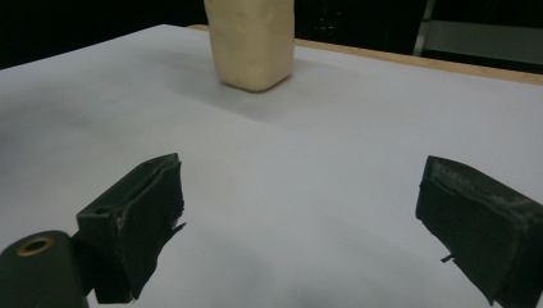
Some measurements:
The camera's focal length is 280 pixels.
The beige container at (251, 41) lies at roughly 296 mm from the camera.
